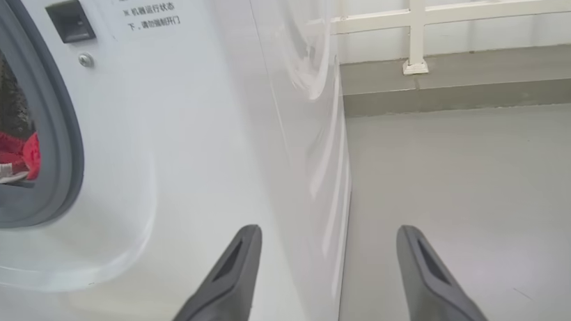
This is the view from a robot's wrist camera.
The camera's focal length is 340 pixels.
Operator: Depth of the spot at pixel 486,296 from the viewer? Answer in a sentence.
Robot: The picture puts the spot at pixel 486,296 at a depth of 49.4 cm.
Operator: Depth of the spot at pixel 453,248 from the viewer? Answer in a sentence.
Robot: The picture puts the spot at pixel 453,248 at a depth of 59.1 cm.
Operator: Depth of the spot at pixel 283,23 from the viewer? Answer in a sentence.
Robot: The picture puts the spot at pixel 283,23 at a depth of 29.8 cm.
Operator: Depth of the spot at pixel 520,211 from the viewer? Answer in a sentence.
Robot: The picture puts the spot at pixel 520,211 at a depth of 62.7 cm.
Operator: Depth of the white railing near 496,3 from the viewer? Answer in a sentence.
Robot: The picture puts the white railing near 496,3 at a depth of 98.4 cm.
